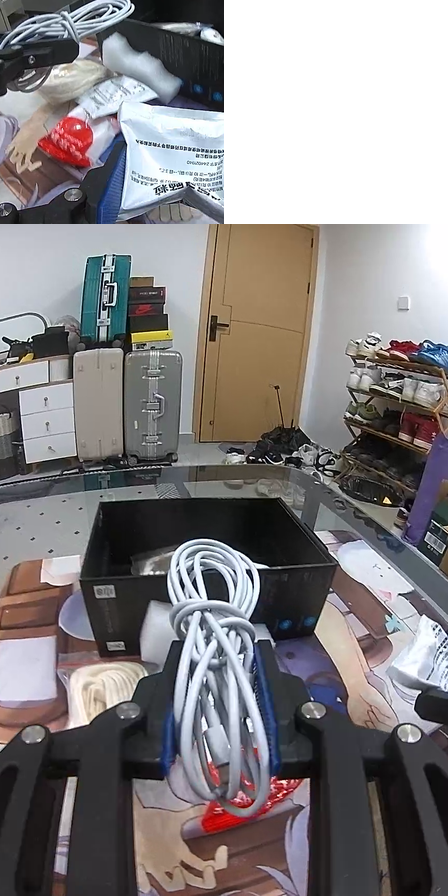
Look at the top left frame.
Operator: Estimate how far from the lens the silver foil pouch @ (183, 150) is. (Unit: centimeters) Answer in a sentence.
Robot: The silver foil pouch @ (183, 150) lies at roughly 11.9 cm from the camera.
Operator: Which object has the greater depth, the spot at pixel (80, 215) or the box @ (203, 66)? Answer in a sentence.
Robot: Looking at the spot at pixel (80, 215) and the box @ (203, 66), the one further back is the box @ (203, 66).
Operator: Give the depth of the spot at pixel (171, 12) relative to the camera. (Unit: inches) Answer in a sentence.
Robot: From the viewpoint of this photo, the spot at pixel (171, 12) is 12.8 in away.
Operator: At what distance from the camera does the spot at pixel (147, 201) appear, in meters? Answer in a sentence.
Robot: Measured from the camera, the spot at pixel (147, 201) is 0.107 m away.
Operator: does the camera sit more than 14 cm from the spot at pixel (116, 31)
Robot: Yes
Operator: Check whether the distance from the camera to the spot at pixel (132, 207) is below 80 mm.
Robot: No
